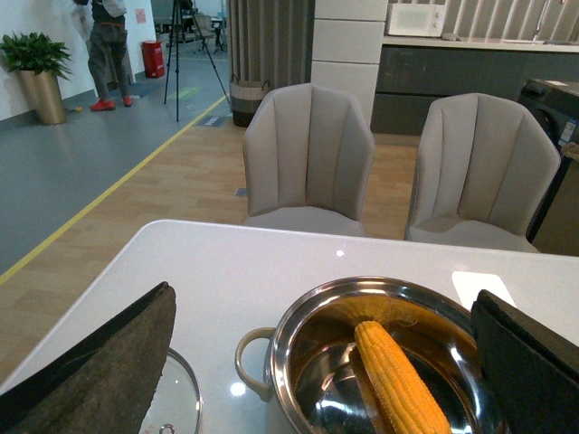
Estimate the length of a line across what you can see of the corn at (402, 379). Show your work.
Real size ≈ 4.8 cm
Edge pixels: (377, 394), (416, 371)
Size in pixels = √((416 - 377)² + (394 - 371)²) = 45 px
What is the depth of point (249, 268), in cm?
69.6
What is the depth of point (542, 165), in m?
1.228
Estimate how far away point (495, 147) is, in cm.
129.7
